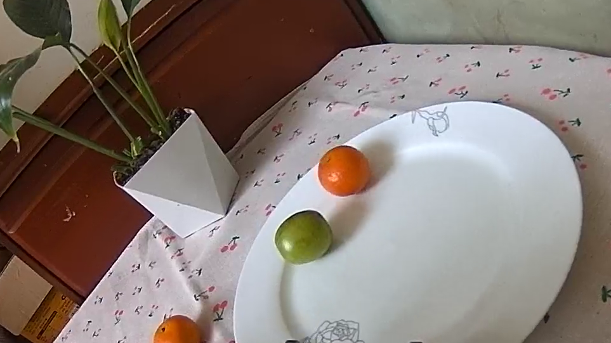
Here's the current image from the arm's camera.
the green fruit at column 304, row 234 grip opening	3 cm
the orange at column 343, row 168 width, estimated	3 cm
camera range to the white plate at column 456, row 248	23 cm
distance between the white plate at column 456, row 248 and the orange at column 343, row 168	9 cm
less depth (the white geometric plant pot at column 188, row 183 vs the orange at column 343, row 168)	the orange
